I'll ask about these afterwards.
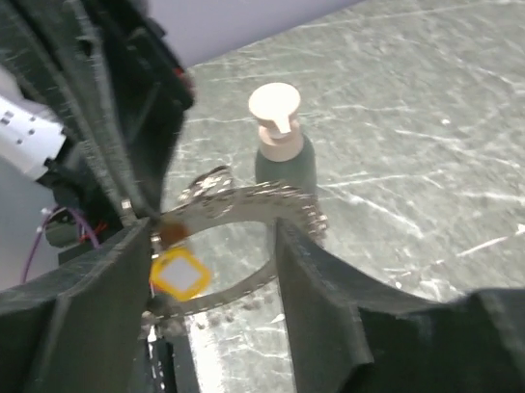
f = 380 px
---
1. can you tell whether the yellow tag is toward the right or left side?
left
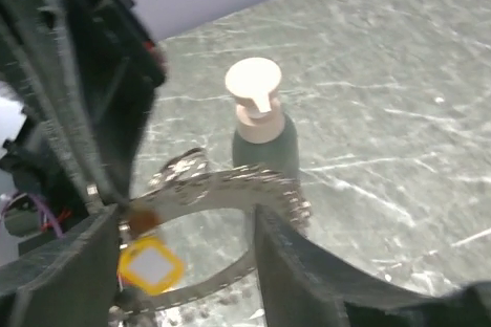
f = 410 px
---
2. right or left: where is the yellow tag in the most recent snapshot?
left
